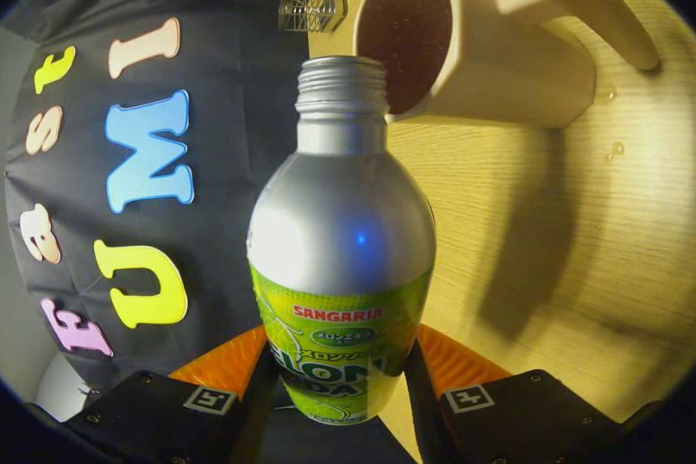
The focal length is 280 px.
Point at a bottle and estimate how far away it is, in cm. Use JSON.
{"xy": [340, 237], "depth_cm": 7.3}
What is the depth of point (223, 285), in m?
0.72
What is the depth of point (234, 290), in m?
0.73
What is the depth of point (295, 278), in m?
0.08
